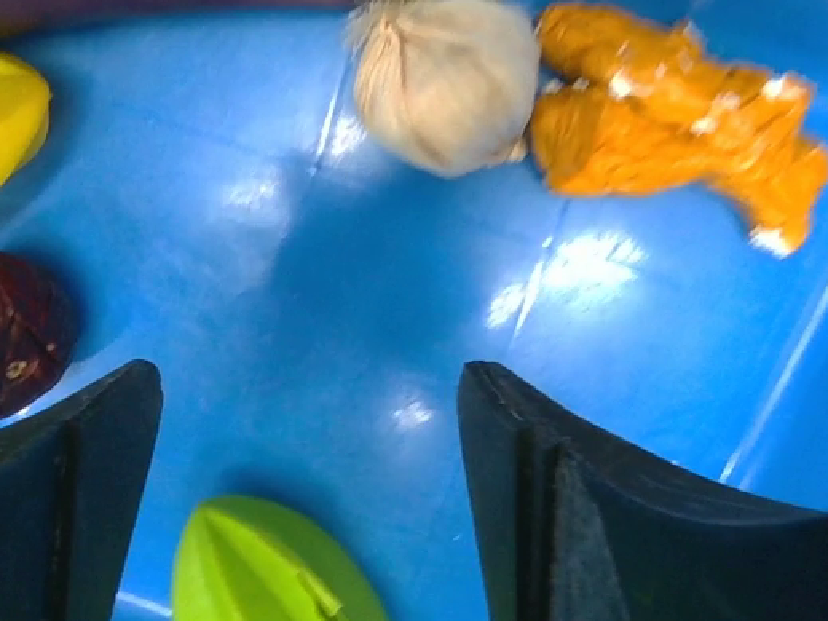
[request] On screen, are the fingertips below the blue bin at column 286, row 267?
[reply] yes
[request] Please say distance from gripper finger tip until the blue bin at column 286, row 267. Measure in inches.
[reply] 3.0
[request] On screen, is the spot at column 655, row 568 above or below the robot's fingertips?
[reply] below
